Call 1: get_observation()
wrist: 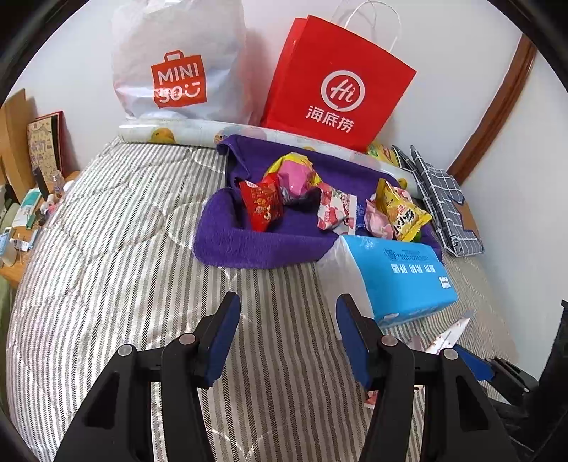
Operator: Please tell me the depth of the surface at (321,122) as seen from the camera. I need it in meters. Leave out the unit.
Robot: 0.374
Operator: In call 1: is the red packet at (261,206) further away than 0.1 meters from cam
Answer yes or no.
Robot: yes
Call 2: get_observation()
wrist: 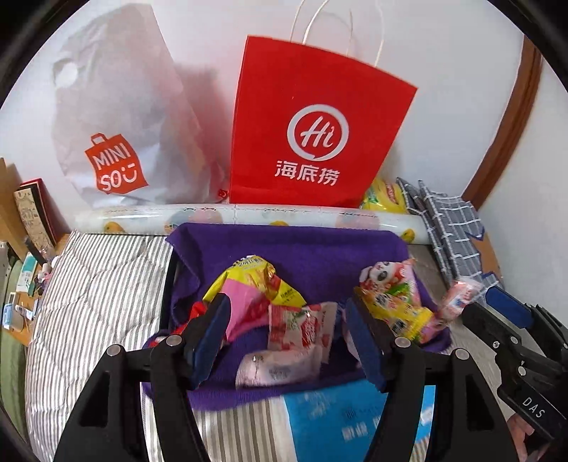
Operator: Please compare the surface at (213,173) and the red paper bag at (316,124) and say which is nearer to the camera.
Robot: red paper bag at (316,124)
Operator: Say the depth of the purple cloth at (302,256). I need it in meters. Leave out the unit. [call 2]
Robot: 0.307
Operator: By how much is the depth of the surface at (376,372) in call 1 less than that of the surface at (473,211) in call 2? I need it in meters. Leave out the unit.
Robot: 0.368
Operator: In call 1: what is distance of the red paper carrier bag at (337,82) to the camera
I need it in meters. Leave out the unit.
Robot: 0.308
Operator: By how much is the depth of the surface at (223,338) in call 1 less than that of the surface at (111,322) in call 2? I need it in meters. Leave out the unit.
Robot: 0.097
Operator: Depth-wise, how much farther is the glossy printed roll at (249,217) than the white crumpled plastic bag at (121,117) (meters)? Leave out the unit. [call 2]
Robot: 0.125
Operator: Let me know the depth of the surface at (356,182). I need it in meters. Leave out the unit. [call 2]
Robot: 0.330
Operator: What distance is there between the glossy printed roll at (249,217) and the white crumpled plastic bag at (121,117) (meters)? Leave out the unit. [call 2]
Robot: 0.214
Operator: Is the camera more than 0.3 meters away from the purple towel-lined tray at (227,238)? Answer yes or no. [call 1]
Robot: no
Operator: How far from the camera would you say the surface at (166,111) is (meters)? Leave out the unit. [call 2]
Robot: 0.193
